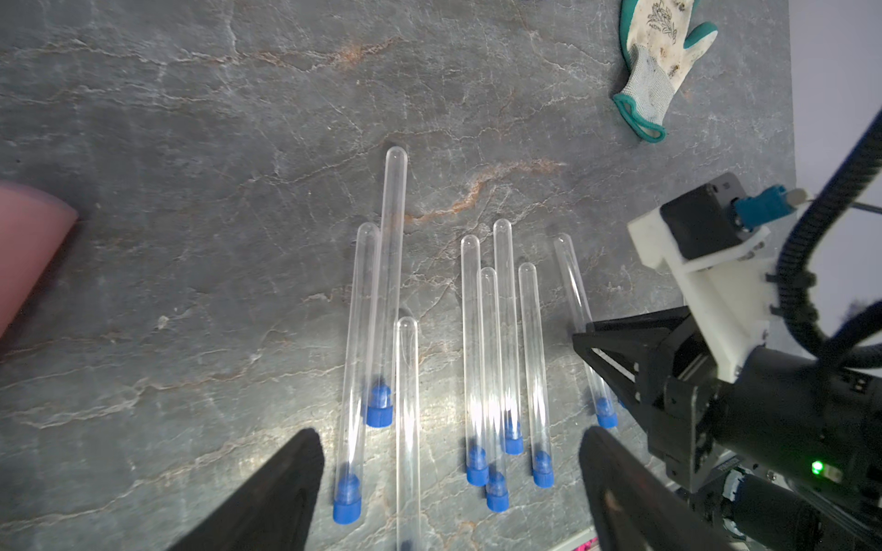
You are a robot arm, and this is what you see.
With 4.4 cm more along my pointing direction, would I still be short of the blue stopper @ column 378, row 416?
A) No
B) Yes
B
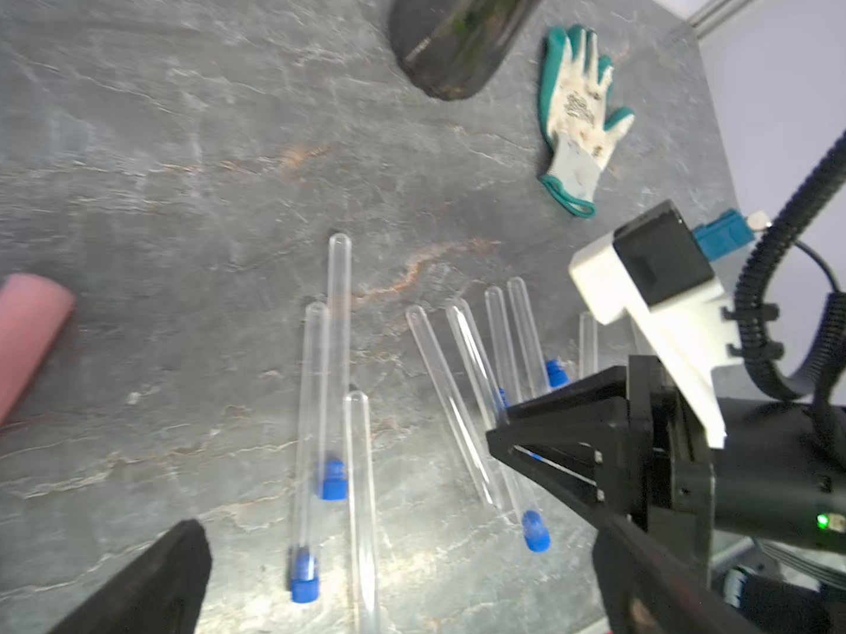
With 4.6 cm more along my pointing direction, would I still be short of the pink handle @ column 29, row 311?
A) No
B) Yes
B
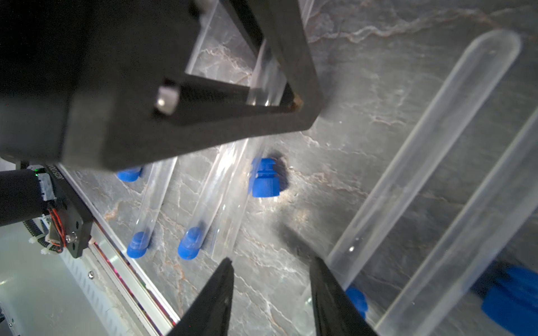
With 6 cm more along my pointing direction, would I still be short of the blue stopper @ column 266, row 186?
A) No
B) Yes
A
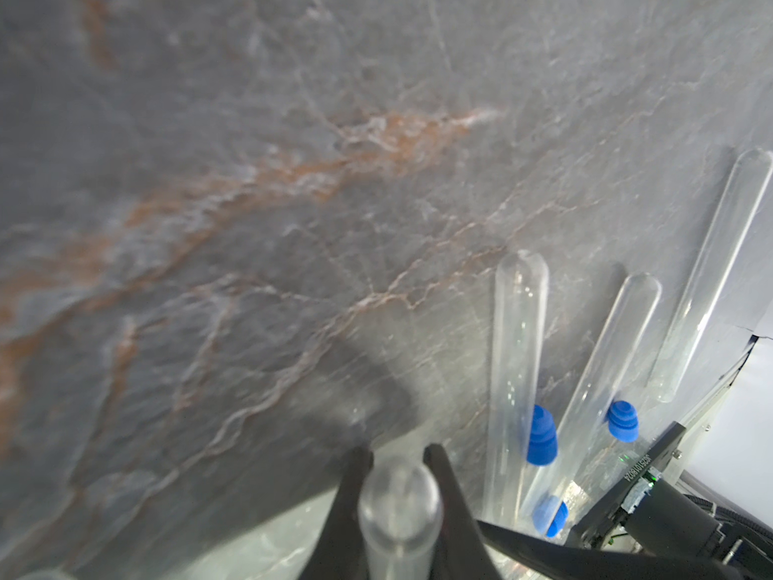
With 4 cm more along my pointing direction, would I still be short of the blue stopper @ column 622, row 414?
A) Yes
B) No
A
